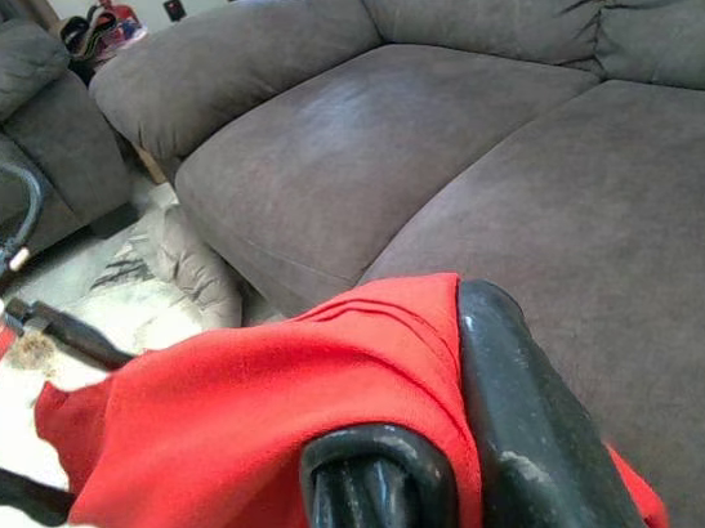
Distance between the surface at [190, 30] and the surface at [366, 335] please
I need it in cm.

103.3cm.

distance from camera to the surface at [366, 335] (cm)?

6.8cm.

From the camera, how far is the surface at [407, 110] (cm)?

75.2cm.

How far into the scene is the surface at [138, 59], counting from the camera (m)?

0.920m.

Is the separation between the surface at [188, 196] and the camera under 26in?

No.

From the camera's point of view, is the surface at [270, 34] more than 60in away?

No.

